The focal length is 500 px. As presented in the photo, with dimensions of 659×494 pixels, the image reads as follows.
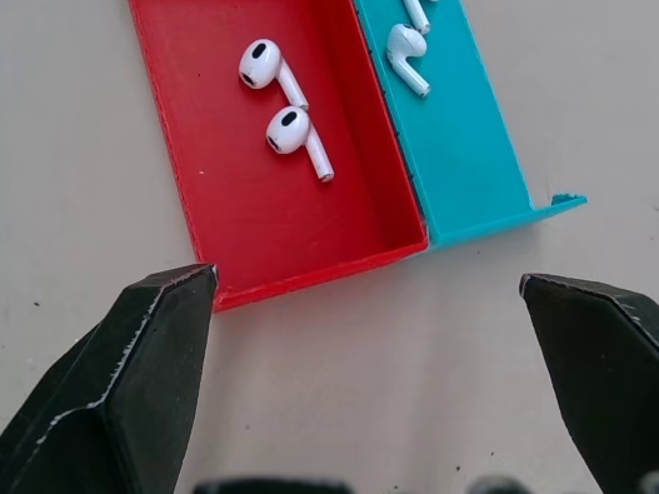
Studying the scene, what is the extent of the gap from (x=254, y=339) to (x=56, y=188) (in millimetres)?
84

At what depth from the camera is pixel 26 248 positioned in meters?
0.159

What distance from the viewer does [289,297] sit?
18.1cm

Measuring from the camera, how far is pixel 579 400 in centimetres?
8.1

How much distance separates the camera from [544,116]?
9.29 inches

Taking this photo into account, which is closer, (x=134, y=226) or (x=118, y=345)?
(x=118, y=345)

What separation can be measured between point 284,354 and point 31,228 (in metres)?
0.093

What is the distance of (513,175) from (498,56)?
61 mm

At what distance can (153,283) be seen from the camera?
0.266 feet

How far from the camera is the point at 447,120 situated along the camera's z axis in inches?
8.62

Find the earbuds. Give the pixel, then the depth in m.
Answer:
[289, 131], 0.185 m

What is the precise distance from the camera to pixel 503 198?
0.218 metres

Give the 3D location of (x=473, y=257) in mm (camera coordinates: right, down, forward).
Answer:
(60, 4, 206)

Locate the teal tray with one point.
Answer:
[468, 143]

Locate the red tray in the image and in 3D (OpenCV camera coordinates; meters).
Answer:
[194,116], at (-0.050, -0.049, 0.185)

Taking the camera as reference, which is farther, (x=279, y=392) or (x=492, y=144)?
(x=492, y=144)

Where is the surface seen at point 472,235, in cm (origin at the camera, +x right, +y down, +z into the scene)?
(5.5, -0.4, 18.8)

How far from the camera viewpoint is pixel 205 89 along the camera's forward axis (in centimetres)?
18.9

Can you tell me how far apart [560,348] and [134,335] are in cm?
7.2

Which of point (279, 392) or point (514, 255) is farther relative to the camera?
point (514, 255)
